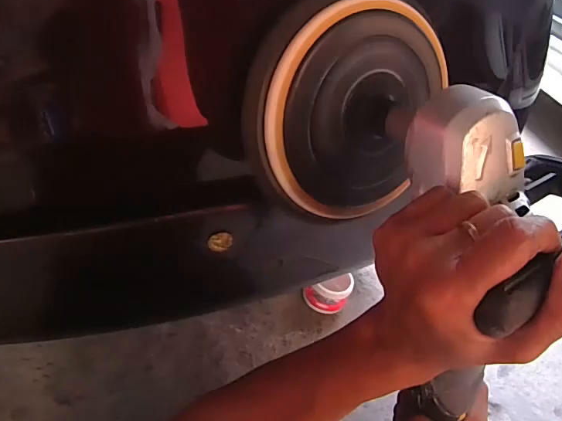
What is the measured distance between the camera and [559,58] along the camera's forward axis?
1698mm

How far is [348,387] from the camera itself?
27.1 cm

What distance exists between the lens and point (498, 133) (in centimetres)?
25.1

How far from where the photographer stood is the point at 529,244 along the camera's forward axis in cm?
18.0

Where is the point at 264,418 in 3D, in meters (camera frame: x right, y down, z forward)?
(-0.008, 0.141, 0.299)

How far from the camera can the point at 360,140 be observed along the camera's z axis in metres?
0.353

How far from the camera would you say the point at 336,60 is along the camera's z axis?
1.024 ft

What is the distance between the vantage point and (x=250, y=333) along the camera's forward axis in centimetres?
114.1

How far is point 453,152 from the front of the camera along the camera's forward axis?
0.248 m

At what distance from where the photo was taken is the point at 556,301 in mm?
184
